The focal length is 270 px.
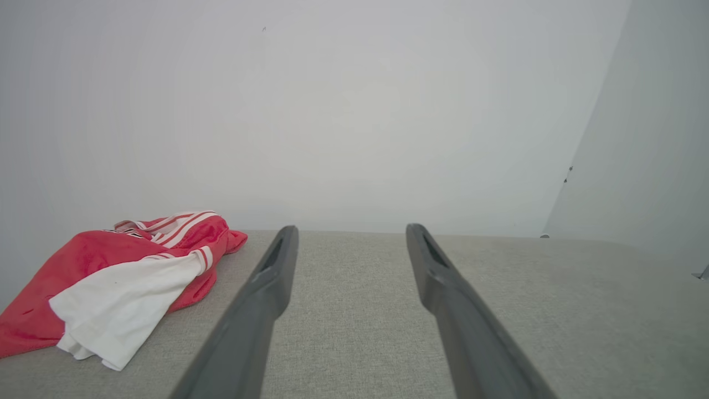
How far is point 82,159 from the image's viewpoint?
1.688 feet

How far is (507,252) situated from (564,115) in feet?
1.484

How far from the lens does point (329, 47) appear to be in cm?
51.9

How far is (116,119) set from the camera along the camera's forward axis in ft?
1.642

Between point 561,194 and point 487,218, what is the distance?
0.227 m

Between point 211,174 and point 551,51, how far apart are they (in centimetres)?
78.6

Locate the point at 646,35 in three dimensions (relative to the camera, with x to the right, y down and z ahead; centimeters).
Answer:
(61.6, -32.8, 52.7)

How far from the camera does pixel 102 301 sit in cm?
24.2

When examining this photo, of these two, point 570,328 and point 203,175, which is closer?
point 570,328

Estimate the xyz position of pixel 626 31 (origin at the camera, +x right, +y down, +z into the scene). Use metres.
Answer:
(0.620, -0.363, 0.577)

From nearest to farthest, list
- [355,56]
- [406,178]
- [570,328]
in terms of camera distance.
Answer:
[570,328] < [355,56] < [406,178]

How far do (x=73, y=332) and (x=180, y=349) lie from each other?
92 mm

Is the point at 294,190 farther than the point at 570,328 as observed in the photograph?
Yes

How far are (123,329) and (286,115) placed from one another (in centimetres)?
42.3

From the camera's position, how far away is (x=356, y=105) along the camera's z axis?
56.3cm

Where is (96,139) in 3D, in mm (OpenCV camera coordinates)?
(-496, -99, 507)

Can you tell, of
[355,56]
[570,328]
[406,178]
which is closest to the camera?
[570,328]

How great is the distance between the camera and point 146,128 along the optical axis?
1.692 feet

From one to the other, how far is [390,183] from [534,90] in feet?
1.288

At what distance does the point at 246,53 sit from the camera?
49.9 centimetres

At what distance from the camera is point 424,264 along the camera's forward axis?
79 millimetres

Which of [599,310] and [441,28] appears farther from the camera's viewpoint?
[441,28]

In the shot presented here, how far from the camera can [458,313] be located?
65 mm
